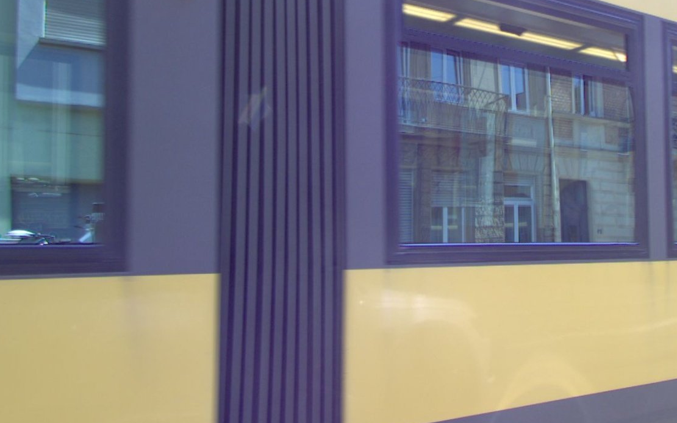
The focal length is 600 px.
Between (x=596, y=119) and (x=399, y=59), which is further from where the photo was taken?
(x=596, y=119)

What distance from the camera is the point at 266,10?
226cm

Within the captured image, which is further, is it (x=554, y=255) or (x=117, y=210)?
(x=554, y=255)

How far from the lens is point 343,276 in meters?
2.38

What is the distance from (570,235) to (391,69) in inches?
52.6

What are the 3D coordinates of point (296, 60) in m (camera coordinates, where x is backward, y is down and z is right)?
(-2.28, -0.55, -0.15)

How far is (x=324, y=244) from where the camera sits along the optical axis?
2.32 meters

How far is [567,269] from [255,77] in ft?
5.66

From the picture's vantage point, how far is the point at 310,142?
2.31 metres

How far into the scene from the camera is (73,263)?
192cm

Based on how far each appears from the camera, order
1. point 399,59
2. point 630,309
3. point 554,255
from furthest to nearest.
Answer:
point 630,309, point 554,255, point 399,59

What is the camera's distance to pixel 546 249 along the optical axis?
2805 millimetres

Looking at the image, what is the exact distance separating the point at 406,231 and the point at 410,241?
0.22 feet

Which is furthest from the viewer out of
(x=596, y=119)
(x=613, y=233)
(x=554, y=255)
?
(x=596, y=119)

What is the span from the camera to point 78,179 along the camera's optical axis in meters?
2.03

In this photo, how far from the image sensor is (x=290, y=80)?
2280mm

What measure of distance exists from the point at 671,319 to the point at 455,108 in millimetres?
1785

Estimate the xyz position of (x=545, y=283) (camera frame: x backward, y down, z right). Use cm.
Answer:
(-284, 33, 100)

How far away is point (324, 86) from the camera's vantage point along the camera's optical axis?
2.34 meters

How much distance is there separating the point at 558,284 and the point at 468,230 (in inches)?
24.4

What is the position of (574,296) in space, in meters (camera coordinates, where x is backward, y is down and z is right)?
(-2.87, 0.40, 1.16)

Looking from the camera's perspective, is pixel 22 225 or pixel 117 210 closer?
pixel 117 210

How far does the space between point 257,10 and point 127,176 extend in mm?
745
